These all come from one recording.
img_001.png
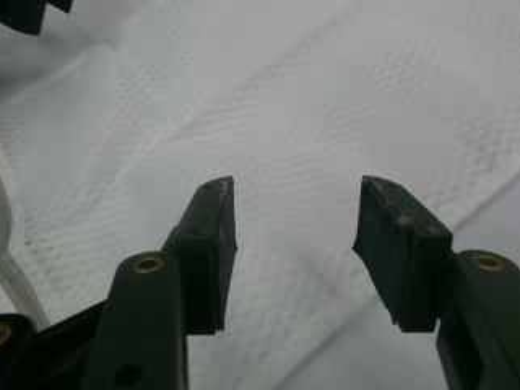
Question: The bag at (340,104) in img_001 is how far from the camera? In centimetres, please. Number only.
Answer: 20.3

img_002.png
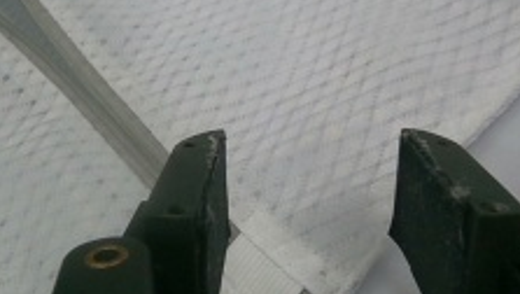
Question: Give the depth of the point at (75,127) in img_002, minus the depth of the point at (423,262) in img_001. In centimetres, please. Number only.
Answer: 10.0

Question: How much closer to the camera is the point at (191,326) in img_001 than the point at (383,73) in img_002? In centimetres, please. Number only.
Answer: 8.2

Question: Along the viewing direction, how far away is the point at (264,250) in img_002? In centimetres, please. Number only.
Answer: 14.2

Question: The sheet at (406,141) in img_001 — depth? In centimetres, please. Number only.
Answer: 18.2

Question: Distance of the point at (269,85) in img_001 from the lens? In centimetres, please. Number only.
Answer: 22.3

